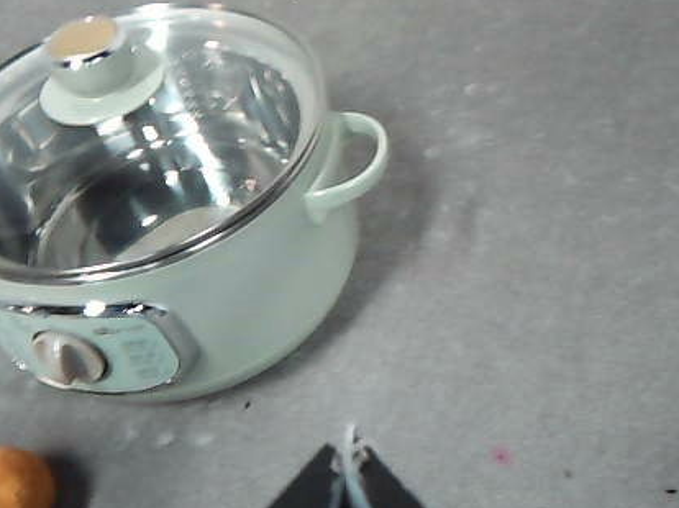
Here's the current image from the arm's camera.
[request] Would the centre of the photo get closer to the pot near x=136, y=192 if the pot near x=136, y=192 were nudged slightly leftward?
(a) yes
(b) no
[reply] b
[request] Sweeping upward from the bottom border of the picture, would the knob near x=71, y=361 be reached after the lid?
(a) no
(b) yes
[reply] a
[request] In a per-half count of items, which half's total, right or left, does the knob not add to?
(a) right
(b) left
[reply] a
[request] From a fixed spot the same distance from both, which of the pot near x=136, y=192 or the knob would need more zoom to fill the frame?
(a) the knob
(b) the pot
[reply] a
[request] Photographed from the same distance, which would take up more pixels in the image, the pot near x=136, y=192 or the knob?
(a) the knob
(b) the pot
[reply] b
